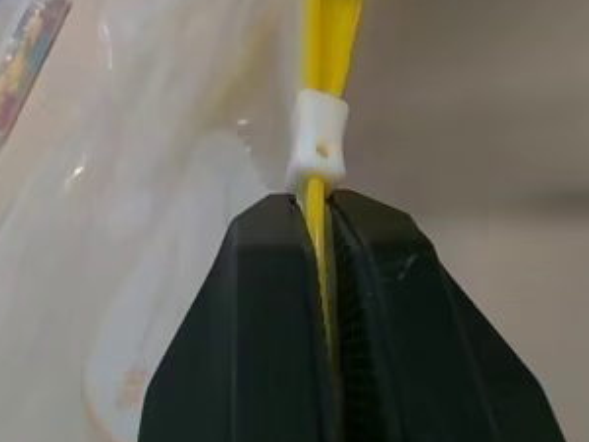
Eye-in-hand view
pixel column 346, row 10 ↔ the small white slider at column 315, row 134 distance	1 in
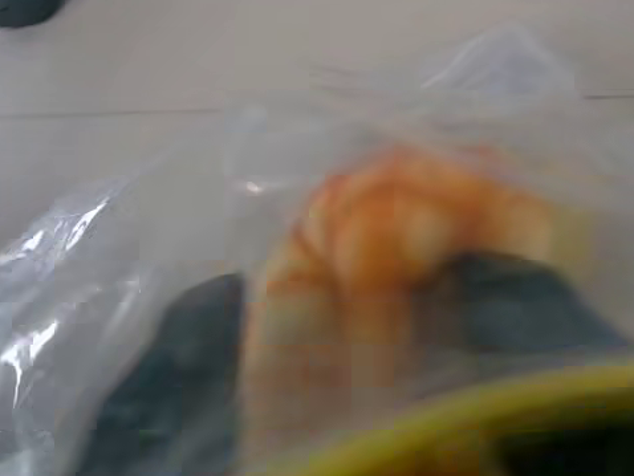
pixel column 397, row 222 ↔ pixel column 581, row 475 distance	2 in
